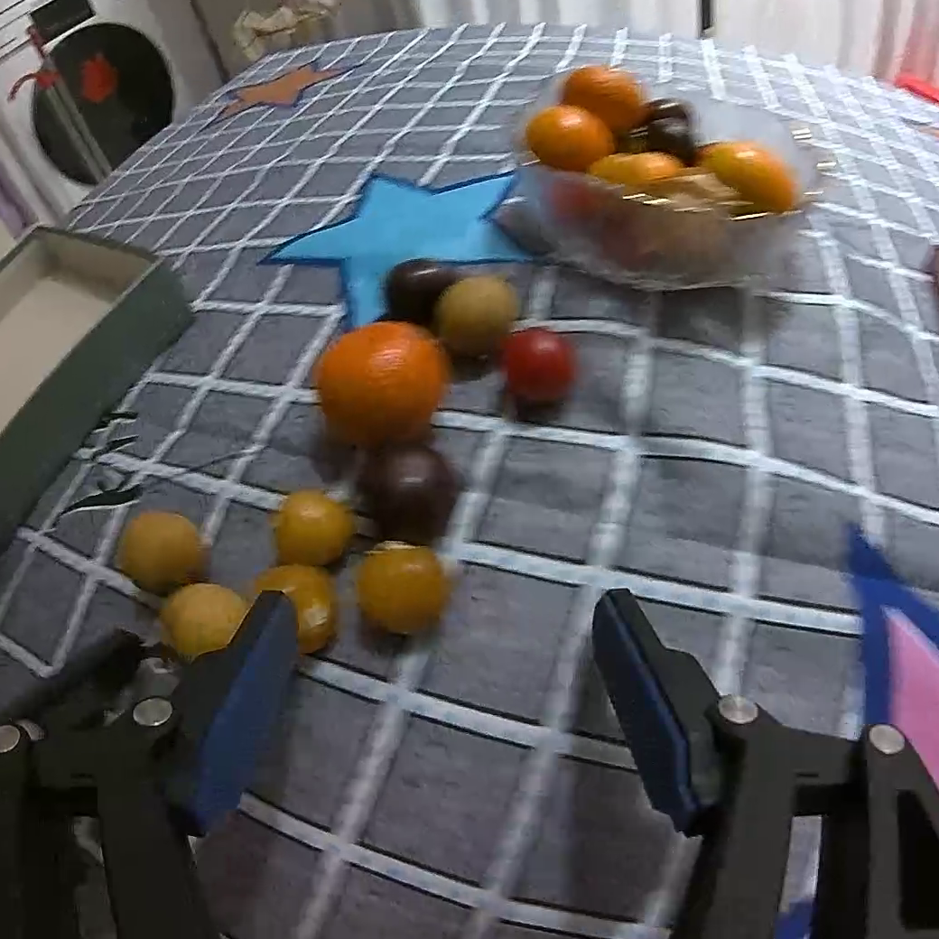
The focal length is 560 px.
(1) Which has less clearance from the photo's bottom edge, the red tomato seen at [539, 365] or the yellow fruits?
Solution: the yellow fruits
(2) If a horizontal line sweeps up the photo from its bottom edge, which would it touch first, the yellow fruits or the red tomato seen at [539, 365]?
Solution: the yellow fruits
